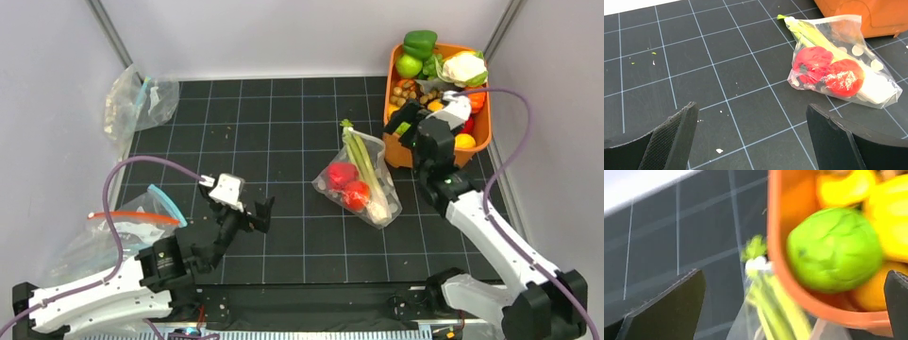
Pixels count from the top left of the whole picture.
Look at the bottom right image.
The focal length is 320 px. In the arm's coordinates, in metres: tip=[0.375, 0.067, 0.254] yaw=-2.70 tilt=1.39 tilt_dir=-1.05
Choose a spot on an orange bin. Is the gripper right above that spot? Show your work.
Orange bin: at (781, 187)
Going straight down, the gripper lands at: (836, 319)
Offset right in the picture ≈ -0.042 m
Offset up in the picture ≈ 0.119 m
Picture right, in the arm's axes = (cos(yaw), sin(yaw)) = (cos(-2.70), sin(-2.70)) = (-0.904, -0.427)
Picture up, in the arm's axes = (-sin(yaw), cos(yaw)) = (0.427, -0.904)
Move = offset right × picture right + offset up × picture up = -0.042 × (-0.904, -0.427) + 0.119 × (0.427, -0.904) = (0.089, -0.090) m
New position = tip + move = (0.375, 0.067) + (0.089, -0.090) = (0.464, -0.023) m
Distance to move = √(0.089² + (-0.090)²) = 0.127 m
Lined up (within 0.02 m)? 0.127 ≥ 0.02, so no
